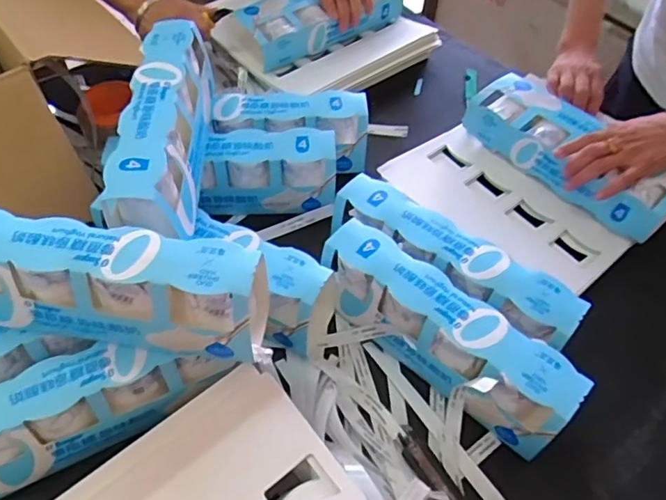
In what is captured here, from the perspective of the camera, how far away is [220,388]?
0.471 meters

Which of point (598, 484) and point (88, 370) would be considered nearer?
point (88, 370)

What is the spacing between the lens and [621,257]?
2.150 feet

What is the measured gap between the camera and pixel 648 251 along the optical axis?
2.195ft

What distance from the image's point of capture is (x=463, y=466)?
52.1cm

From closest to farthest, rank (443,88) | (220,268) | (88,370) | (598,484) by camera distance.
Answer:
(220,268)
(88,370)
(598,484)
(443,88)

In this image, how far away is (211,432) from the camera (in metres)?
0.456

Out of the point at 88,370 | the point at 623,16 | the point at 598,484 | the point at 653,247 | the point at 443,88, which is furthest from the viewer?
the point at 623,16

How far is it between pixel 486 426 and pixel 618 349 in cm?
17.9

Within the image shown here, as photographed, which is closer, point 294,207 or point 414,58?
point 294,207

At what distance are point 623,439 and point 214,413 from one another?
0.394 meters

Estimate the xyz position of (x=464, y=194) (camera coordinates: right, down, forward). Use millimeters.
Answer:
(171, -72, 726)

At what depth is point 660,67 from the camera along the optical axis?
74.7 cm

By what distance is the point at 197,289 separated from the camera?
1.355ft

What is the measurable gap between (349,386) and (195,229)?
22.4cm

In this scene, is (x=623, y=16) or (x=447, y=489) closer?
(x=447, y=489)

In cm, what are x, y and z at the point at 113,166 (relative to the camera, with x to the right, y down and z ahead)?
(-19.3, -7.4, 47.7)

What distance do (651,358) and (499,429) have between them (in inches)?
7.99

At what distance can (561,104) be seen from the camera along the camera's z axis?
0.726 meters

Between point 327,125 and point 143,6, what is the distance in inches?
14.16

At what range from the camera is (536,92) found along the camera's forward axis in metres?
0.746

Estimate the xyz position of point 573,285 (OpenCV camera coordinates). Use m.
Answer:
(0.279, 0.041, 0.652)

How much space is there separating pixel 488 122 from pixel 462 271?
270 mm
